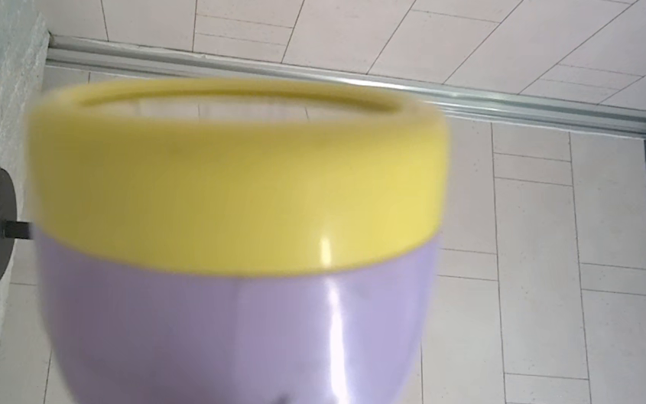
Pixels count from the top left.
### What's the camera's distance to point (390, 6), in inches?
Approximately 25.4 inches.

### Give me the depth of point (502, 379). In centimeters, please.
I'd say 76.7 centimeters.

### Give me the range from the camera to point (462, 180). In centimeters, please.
81.9 centimeters, roughly.

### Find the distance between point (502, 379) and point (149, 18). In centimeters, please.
Somewhere around 66.4 centimeters.

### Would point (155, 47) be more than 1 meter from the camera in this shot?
no

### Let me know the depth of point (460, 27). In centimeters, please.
Close to 69.0 centimeters.

